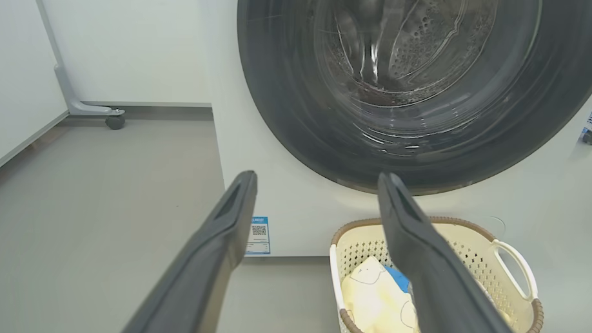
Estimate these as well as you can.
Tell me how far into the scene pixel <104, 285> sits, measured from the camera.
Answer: 25.5 in
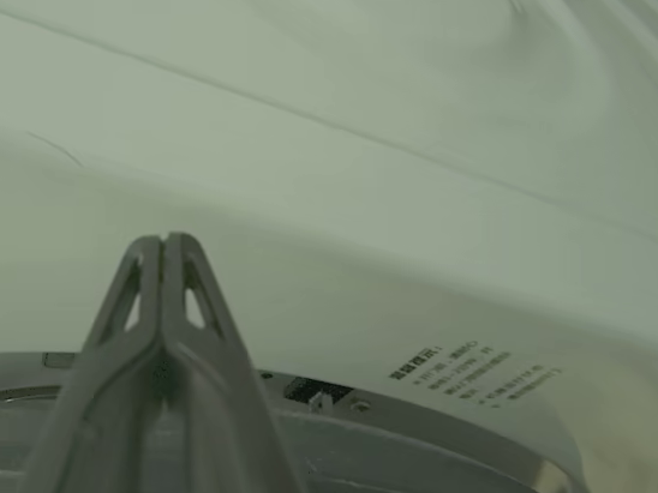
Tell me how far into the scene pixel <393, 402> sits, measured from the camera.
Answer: 7.9 in
